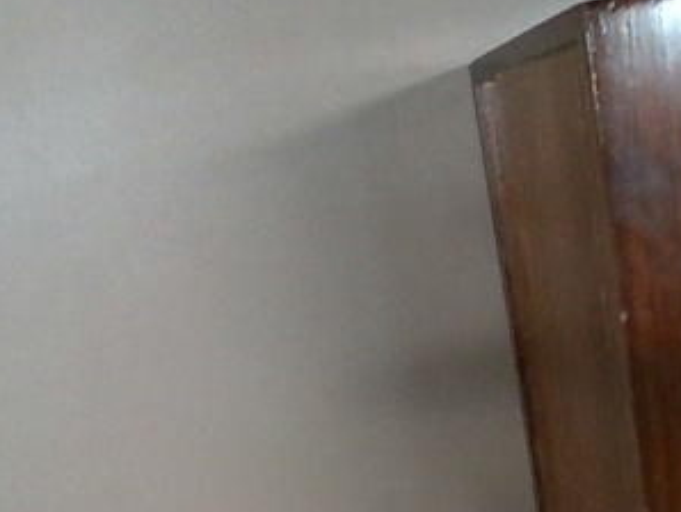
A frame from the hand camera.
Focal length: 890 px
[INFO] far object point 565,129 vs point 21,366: point 21,366
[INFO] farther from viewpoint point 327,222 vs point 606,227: point 327,222
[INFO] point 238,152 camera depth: 53.9 centimeters
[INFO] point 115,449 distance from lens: 55.5 centimeters
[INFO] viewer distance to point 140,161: 53.8 centimeters
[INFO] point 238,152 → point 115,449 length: 20.4 centimeters
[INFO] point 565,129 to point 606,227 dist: 5.5 centimeters
